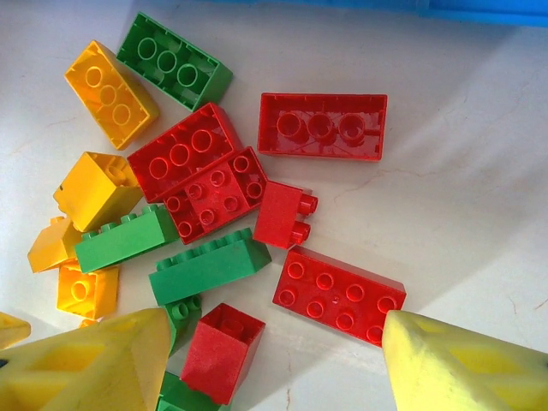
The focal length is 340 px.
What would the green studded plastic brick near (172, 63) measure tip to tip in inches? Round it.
3 in.
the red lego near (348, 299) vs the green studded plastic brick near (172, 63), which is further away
The green studded plastic brick.
